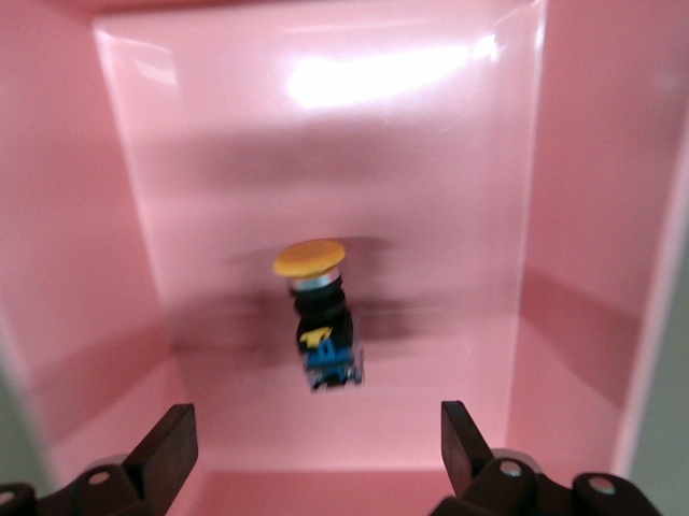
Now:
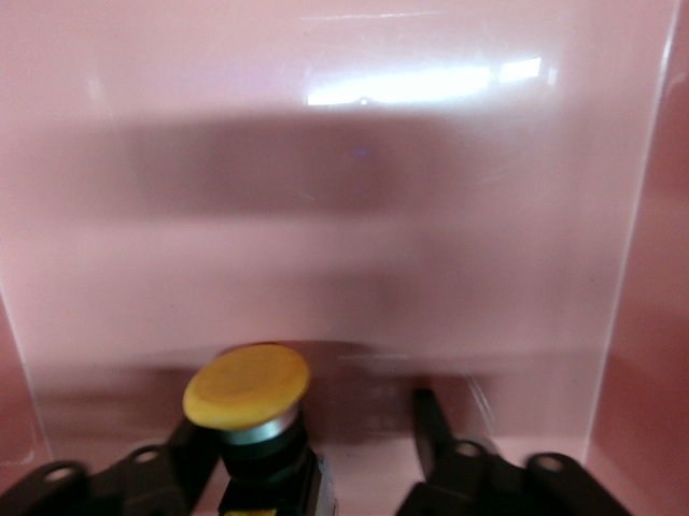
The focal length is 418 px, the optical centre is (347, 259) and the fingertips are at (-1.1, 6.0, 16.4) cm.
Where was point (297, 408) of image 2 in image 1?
[341, 273]
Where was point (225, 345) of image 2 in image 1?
[290, 244]
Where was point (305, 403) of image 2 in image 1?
[341, 280]
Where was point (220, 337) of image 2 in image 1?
[287, 239]
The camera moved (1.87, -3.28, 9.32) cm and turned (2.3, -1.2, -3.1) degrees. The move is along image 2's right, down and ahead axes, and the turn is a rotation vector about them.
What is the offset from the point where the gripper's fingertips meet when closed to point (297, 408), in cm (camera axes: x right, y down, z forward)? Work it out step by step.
Same point in image 1: (341, 273)
Lens distortion: small
Corrected for the turn = (341, 273) rotated by (-2.3, 1.2, 3.1) degrees = (349, 290)
Disparity in y = 290 − 408 = -118 px
Pixels from centre = 290 − 259 = 31 px
Depth = (focal length × move down − pixels from centre × move ahead) / disparity = (418 × (-3.28) − 31 × 9.32) / (-118) = (-1371.04 − 288.92) / (-118) = -1659.96 / (-118) = 14.1 cm
Right of the camera = (x − centre x) × depth / focal length = (297 − 347) × 14.1 / 418 = -1.7 cm
Down from the camera = (y − centre y) × depth / focal length = (408 − 259) × 14.1 / 418 = 5.0 cm
From the fingertips = (right, down, depth) − fingertips = (-1.7, 5.0, 14.1) − (-1.1, 6.0, 16.4) = (-0.6, -1.0, -2.3) cm
Between the fingers? maybe
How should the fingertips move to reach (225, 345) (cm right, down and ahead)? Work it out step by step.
Same point in image 1: (290, 244)
Lens distortion: small
Corrected for the turn = (290, 244) rotated by (-2.3, 1.2, 3.1) degrees = (299, 258)
Disparity in y = 258 − 345 = -87 px
Pixels from centre = 258 − 259 = -1 px
Depth = (focal length × move down − pixels from centre × move ahead) / disparity = (418 × (-3.28) − (-1) × 9.32) / (-87) = (-1371.04 − (-9.32)) / (-87) = -1361.72 / (-87) = 15.7 cm
Right of the camera = (x − centre x) × depth / focal length = (225 − 347) × 15.7 / 418 = -4.6 cm
Down from the camera = (y − centre y) × depth / focal length = (345 − 259) × 15.7 / 418 = 3.2 cm
From the fingertips = (right, down, depth) − fingertips = (-4.6, 3.2, 15.7) − (-1.1, 6.0, 16.4) = (-3.5, -2.8, -0.7) cm
Between the fingers? no
